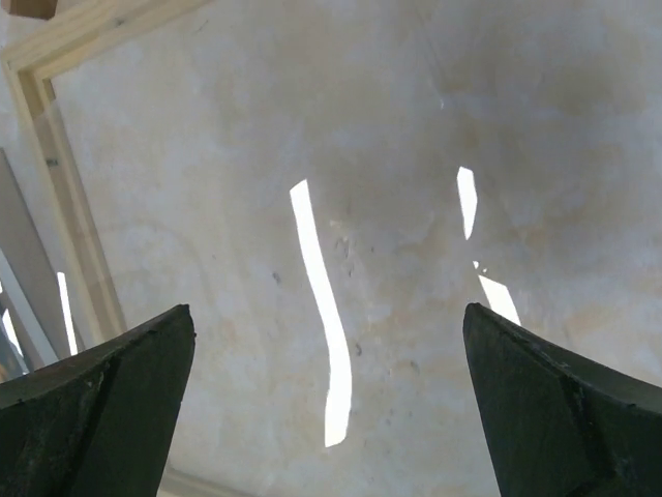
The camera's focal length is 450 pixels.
- Is the spot at [18, 359] nearer than 7 inches to the camera or not?
1) No 2) Yes
- 1
- Give the depth of the spot at [283, 350] relative to the camera.
1) 15.6 inches 2) 9.9 inches 3) 24.6 inches
- 2
- what is the distance from camera to the spot at [380, 129] minus the distance to the spot at [641, 311]
1) 6.0 inches 2) 2.1 inches 3) 1.2 inches 4) 3.5 inches
- 3
- Find the distance between the spot at [201, 349] and the spot at [18, 359].
1) 10.7 inches 2) 4.9 inches 3) 23.3 inches
- 1
- Now find how far the spot at [632, 100] is from the spot at [524, 461].
1) 4.6 inches 2) 9.6 inches 3) 2.2 inches 4) 20.2 inches
- 1
- The spot at [524, 461] or the spot at [632, 100]: which one is farther away from the camera?
1) the spot at [632, 100] 2) the spot at [524, 461]
- 1
- Taking 6 inches as the threshold, is the spot at [201, 349] beyond it from the camera?
1) Yes 2) No
- 1
